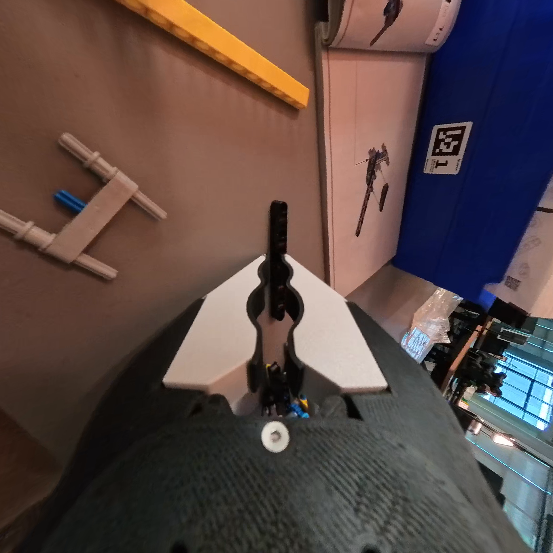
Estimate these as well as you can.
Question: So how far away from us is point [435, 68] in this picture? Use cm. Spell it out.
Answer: twenty centimetres

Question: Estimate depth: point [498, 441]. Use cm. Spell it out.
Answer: four hundred forty-eight centimetres

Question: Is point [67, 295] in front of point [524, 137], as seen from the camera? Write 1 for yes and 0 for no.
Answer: 1

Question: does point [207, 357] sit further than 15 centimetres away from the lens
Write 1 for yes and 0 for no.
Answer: 0

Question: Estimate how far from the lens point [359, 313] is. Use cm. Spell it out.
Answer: nine centimetres

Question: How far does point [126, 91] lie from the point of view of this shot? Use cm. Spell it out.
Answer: eight centimetres

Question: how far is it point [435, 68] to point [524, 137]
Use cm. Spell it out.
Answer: nine centimetres

